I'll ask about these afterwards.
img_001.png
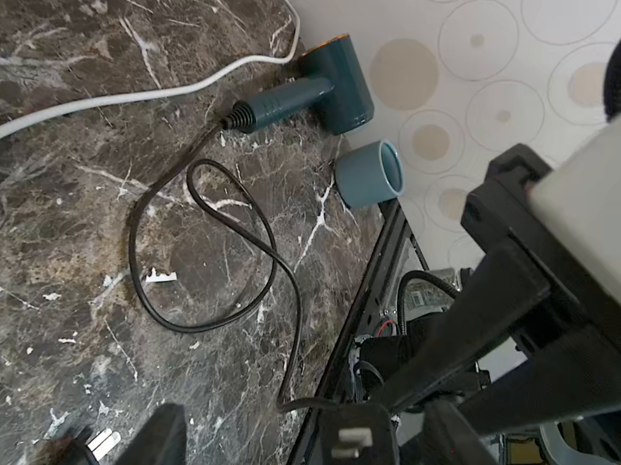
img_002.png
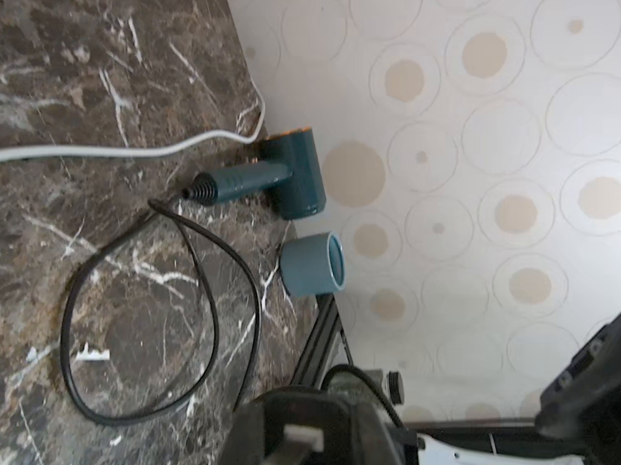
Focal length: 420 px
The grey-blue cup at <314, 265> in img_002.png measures 9 cm across.
